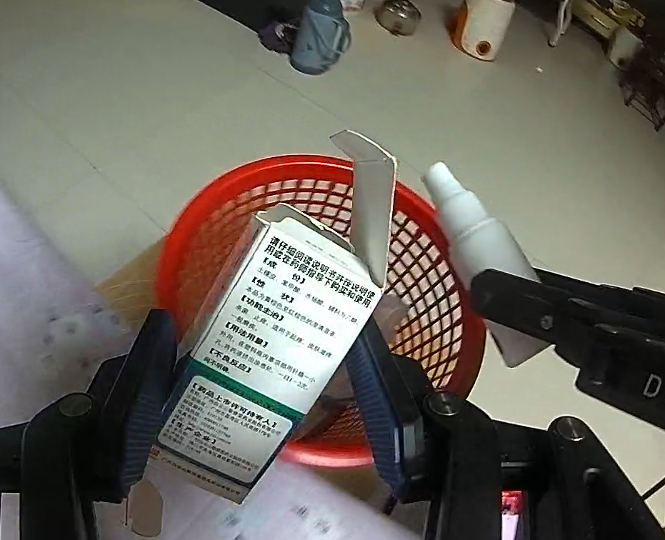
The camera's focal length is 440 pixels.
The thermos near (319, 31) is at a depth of 5ft.
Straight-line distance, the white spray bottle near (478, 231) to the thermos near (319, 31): 5ft.
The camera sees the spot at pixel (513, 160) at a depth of 6ft.
